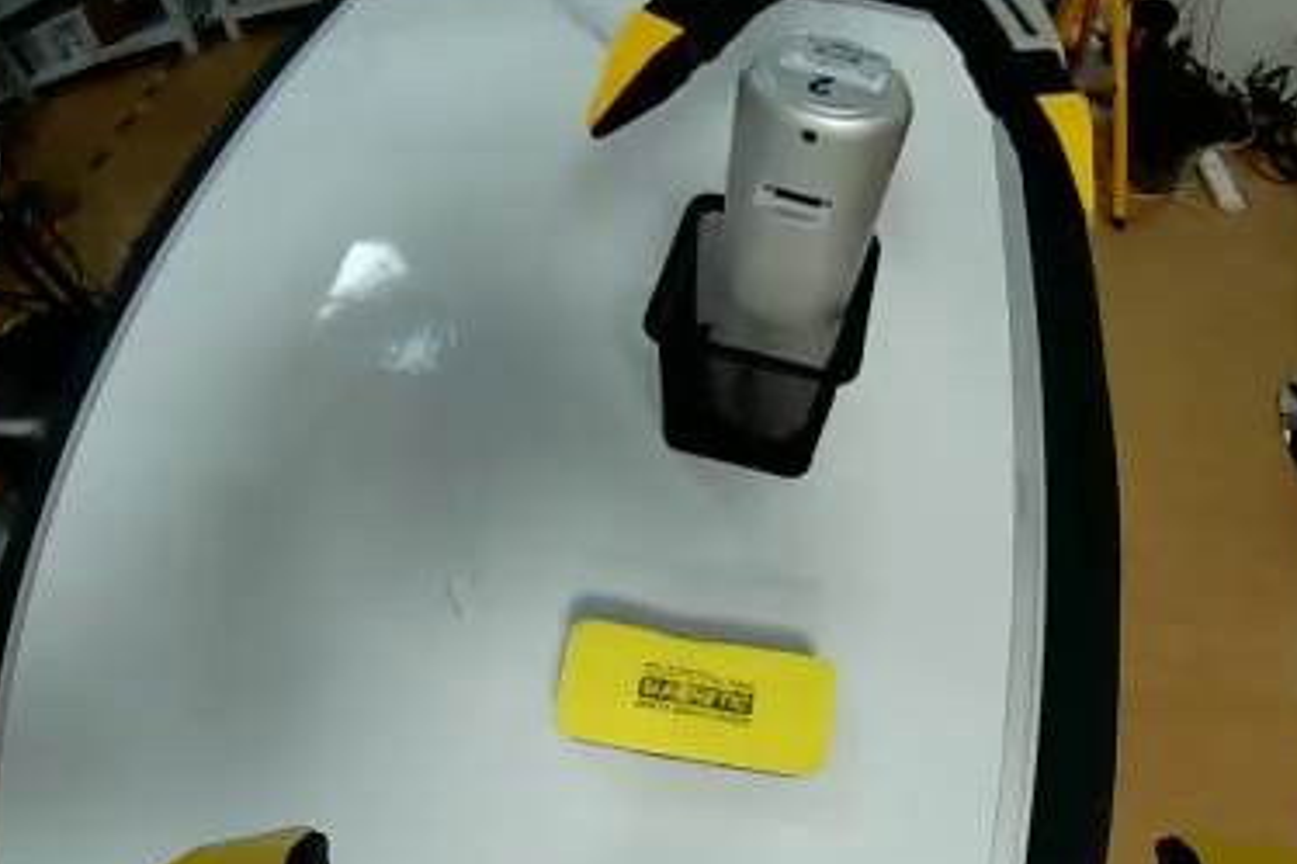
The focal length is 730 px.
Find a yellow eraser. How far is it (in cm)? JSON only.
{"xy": [643, 688], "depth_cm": 28.3}
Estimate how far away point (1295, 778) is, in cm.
108.9
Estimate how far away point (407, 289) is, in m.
0.37
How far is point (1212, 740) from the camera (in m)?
1.11
